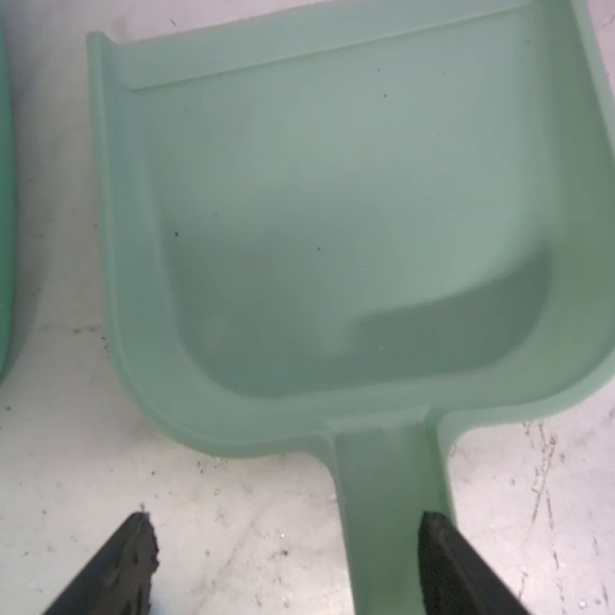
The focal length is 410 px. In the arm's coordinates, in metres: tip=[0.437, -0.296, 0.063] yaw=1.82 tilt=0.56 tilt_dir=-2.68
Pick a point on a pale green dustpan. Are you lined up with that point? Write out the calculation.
Pale green dustpan: at (378, 242)
Where the gripper would land: (301, 483)
Gap right in the image ≈ 0.026 m
Gap up in the image ≈ 0.073 m
Image right, in the arm's axes = (cos(yaw), sin(yaw)) = (cos(1.82), sin(1.82)) = (-0.247, 0.969)
Image up, in the arm's axes = (-sin(yaw), cos(yaw)) = (-0.969, -0.247)
Move = gap right × image right + gap up × image up = 0.026 × (-0.247, 0.969) + 0.073 × (-0.969, -0.247) = (-0.077, 0.007) m
Goal = tip + move = (0.437, -0.296) + (-0.077, 0.007) = (0.360, -0.289) m
Length of the move = √((-0.077)² + 0.007²) = 0.077 m
Lined up (within 0.02 m)? 0.077 ≥ 0.02, so no
